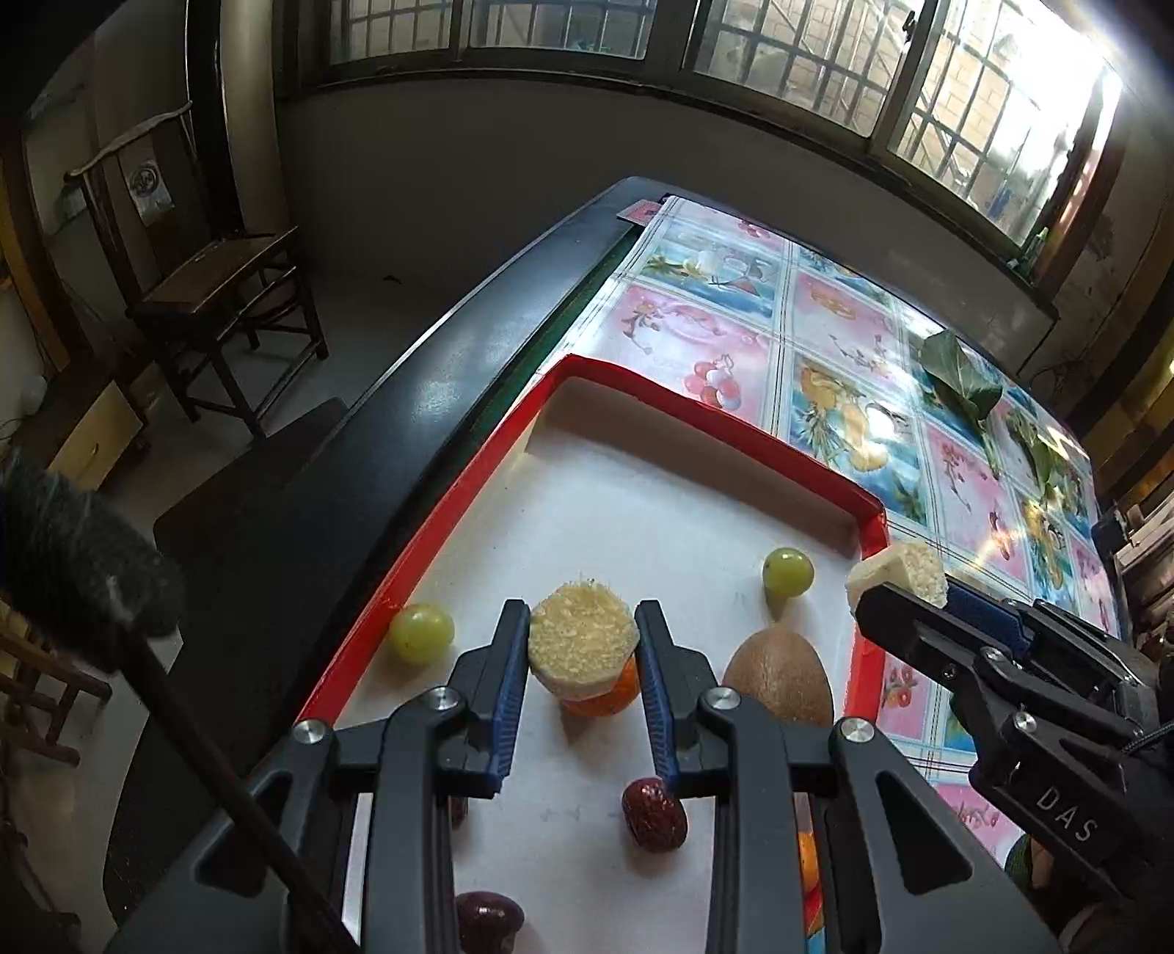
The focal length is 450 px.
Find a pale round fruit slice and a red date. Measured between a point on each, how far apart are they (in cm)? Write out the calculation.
Pale round fruit slice: at (585, 637), depth ≈ 10.9 cm
Red date: at (654, 816), depth ≈ 12.9 cm
Gap in the image plane ≈ 8.2 cm
Depth gap = 12.9 − 10.9 = 2.0 cm
Distance = √(gap in the image plane² + depth gap²) = √(8.2² + 2.0²) = 8.4 cm
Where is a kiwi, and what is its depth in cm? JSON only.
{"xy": [776, 667], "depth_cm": 14.9}
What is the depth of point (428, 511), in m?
0.206
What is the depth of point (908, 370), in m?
0.361
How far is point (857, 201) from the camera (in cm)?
82.5
